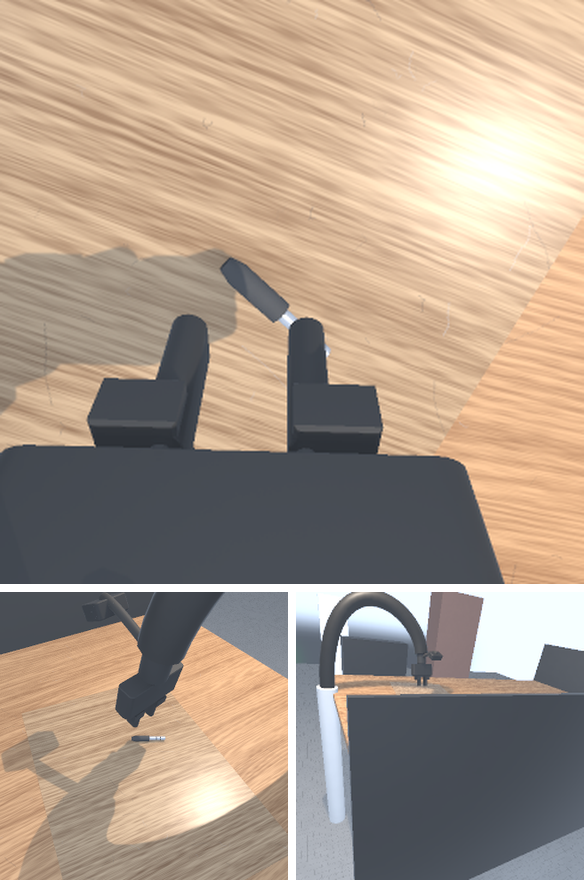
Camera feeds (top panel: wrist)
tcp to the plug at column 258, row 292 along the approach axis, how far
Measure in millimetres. about 47 millimetres
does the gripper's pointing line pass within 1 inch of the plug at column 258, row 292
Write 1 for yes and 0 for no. 1
